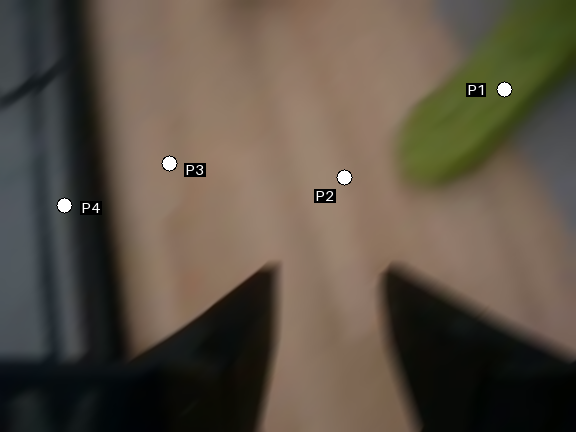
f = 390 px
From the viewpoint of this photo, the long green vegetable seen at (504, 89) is 163 mm away.
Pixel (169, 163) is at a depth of 258 mm.
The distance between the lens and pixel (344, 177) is 210 mm.
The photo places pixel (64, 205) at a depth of 267 mm.
